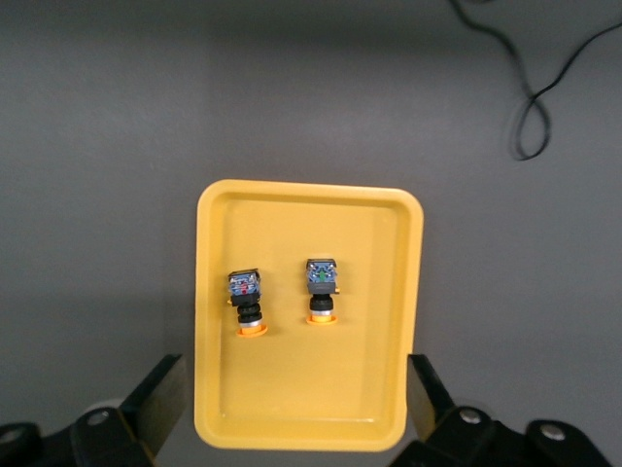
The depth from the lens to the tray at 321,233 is 473 mm.
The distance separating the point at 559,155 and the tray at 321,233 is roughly 319 mm.
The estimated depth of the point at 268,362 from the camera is 488 mm.
